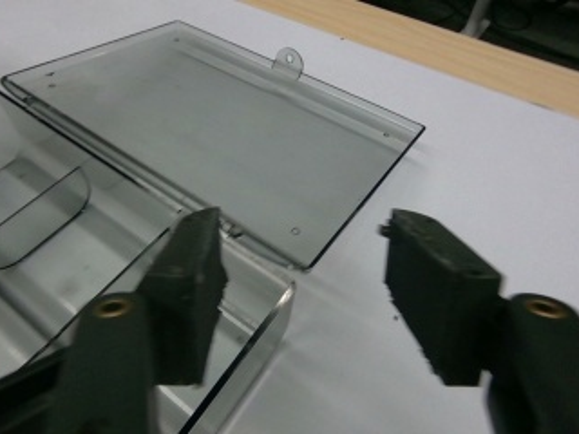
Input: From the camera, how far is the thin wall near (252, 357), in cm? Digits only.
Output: 12.9
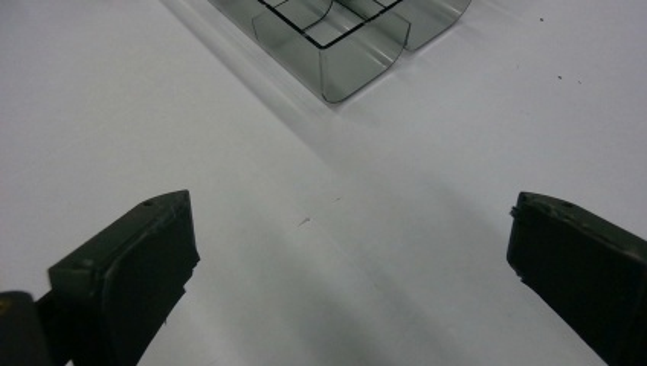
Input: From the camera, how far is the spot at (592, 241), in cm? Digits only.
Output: 6.8
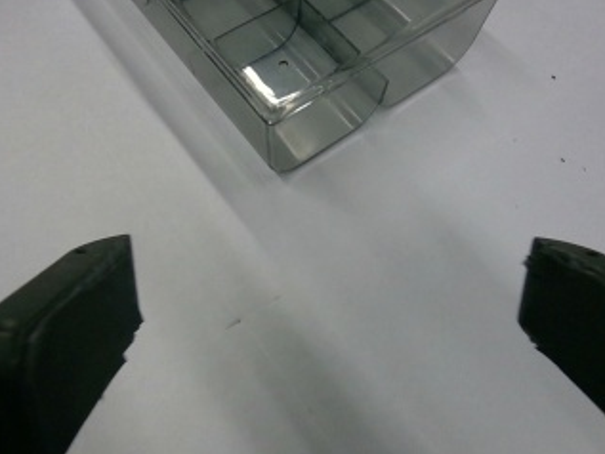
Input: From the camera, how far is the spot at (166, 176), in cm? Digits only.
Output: 18.3
